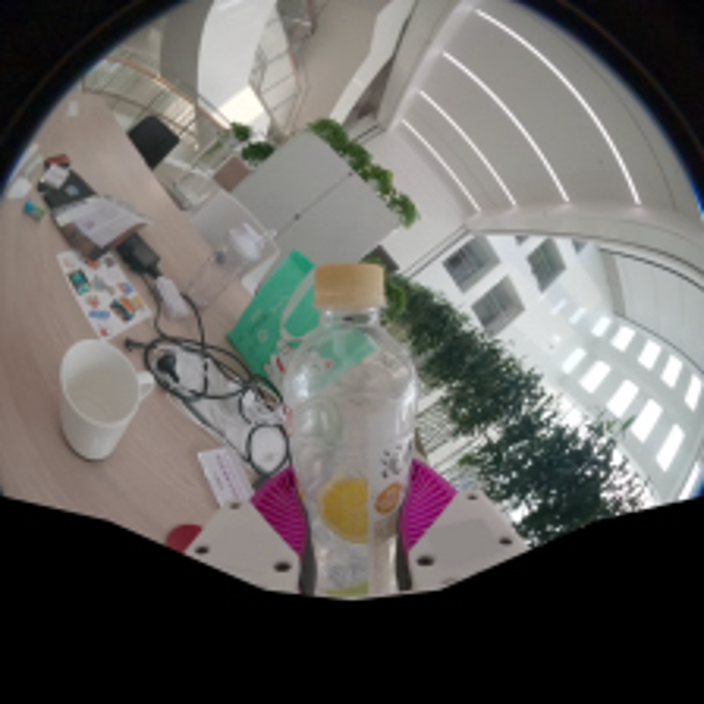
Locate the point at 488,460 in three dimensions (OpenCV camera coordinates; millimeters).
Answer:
(1262, 1016, 2172)

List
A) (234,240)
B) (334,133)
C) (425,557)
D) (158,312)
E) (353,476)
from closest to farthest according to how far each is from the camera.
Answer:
(425,557), (353,476), (158,312), (234,240), (334,133)

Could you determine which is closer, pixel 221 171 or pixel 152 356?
pixel 152 356

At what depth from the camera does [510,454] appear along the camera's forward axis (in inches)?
80.24

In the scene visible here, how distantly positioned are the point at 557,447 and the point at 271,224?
11.272ft

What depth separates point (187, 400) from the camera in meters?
0.35

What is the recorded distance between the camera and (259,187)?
2.43 meters

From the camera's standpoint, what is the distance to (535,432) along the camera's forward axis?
1.99 meters

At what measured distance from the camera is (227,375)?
47.4 centimetres

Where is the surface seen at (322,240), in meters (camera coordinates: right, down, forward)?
(-0.314, -1.154, 2.719)

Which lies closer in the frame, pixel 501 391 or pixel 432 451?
pixel 501 391

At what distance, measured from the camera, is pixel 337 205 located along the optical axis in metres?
2.61

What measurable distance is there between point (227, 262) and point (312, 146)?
2.75 m

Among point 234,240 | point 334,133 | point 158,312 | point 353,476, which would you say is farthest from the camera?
point 334,133

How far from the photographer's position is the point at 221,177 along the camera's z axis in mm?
2441

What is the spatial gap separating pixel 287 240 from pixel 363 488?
115.25 inches

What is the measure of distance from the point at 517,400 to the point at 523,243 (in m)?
4.82

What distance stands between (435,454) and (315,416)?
120.41 inches

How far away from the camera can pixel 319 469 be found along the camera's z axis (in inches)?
3.87

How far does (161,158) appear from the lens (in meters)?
0.94

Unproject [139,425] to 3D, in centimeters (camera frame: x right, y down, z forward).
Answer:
(-26.6, 9.4, 25.6)

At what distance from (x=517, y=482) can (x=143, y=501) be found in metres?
2.43

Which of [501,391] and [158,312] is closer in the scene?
[158,312]
